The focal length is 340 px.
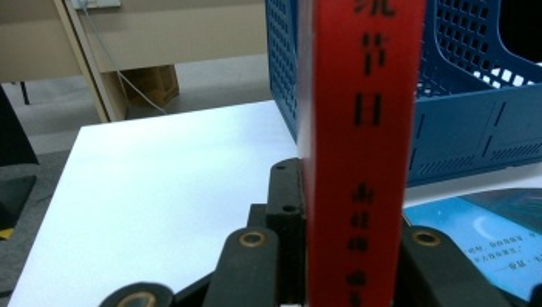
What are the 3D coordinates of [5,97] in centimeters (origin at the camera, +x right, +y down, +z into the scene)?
(-87.8, -18.3, 115.6)

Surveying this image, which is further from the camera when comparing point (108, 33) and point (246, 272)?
point (108, 33)

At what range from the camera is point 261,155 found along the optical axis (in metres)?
0.383

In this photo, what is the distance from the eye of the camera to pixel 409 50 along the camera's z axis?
0.149 ft

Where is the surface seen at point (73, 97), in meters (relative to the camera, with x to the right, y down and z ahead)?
(-1.191, -0.335, 2.087)

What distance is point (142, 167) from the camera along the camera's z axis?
0.373 m

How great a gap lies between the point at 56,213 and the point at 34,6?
4.500 feet

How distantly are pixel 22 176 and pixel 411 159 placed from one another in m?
1.651

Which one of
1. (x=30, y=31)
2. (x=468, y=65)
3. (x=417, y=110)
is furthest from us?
(x=30, y=31)

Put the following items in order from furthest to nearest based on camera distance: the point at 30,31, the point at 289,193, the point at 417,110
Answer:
the point at 30,31
the point at 417,110
the point at 289,193

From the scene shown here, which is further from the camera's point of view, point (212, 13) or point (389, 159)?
point (212, 13)

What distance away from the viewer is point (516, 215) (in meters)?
0.241

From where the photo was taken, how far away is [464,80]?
428 millimetres

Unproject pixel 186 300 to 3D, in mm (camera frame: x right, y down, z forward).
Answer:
(-17, 29, 66)

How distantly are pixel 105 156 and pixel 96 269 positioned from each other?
0.164m

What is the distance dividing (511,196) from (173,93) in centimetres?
197.3

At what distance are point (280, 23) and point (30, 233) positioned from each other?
1240 millimetres

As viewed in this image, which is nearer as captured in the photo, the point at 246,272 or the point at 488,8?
the point at 246,272

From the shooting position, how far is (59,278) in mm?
259

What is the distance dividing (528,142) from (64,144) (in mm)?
1837

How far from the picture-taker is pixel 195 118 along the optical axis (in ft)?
1.525

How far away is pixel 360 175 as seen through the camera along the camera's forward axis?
0.167 feet

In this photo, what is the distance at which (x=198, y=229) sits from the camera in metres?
0.294
